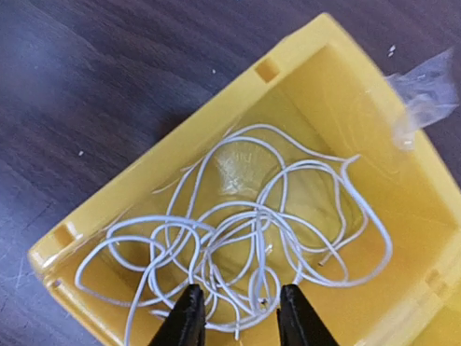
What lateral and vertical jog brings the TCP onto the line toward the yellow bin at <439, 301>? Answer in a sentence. 0.09 m right and 0.02 m down should do it.
